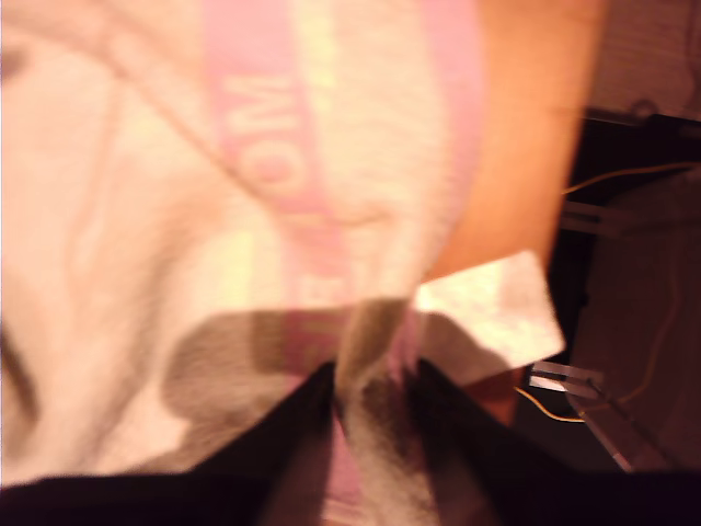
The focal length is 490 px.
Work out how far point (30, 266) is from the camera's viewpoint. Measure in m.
0.132 m
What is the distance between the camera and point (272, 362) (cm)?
13.3 cm
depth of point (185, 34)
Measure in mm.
127 mm
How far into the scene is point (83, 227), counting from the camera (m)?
0.131 m
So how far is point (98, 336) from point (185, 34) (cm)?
8.1 cm
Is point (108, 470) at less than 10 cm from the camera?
nope
